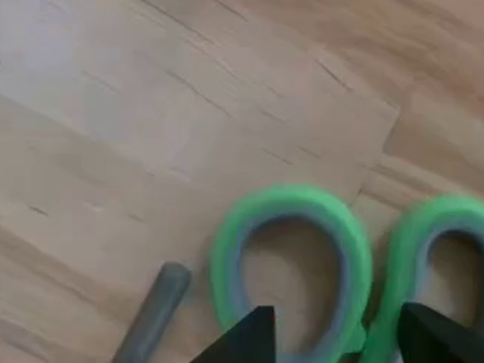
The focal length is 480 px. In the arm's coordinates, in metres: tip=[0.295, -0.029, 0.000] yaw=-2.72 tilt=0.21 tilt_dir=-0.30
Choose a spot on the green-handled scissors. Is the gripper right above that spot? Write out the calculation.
Green-handled scissors: pixel (365, 322)
Spot straight below the gripper: (340, 310)
Gap right in the image: about 0.006 m
Gap up in the image: about -0.005 m
Image right, in the arm's axes = (cos(yaw), sin(yaw)) = (cos(-2.72), sin(-2.72)) = (-0.912, -0.409)
Image up, in the arm's axes = (-sin(yaw), cos(yaw)) = (0.409, -0.912)
Move = gap right * image right + gap up * image up = 0.006 * (-0.912, -0.409) + (-0.005) * (0.409, -0.912) = (-0.008, 0.002) m
Target = tip + move = (0.295, -0.029) + (-0.008, 0.002) = (0.287, -0.027) m
Distance to move = sqrt((-0.008)^2 + 0.002^2) = 0.008 m
Lined up (within 0.02 m)? 0.008 < 0.02, so yes
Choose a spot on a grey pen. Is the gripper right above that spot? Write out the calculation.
Grey pen: pixel (133, 341)
Spot straight below the gripper: (340, 310)
Gap right in the image: about -0.056 m
Gap up in the image: about -0.012 m
Image right, in the arm's axes = (cos(yaw), sin(yaw)) = (cos(-2.72), sin(-2.72)) = (-0.912, -0.409)
Image up, in the arm's axes = (-sin(yaw), cos(yaw)) = (0.409, -0.912)
Move = gap right * image right + gap up * image up = -0.056 * (-0.912, -0.409) + (-0.012) * (0.409, -0.912) = (0.046, 0.034) m
Target = tip + move = (0.295, -0.029) + (0.046, 0.034) = (0.341, 0.005) m
Distance to move = sqrt(0.046^2 + 0.034^2) = 0.057 m
Lined up (within 0.02 m)? 0.057 >= 0.02, so no
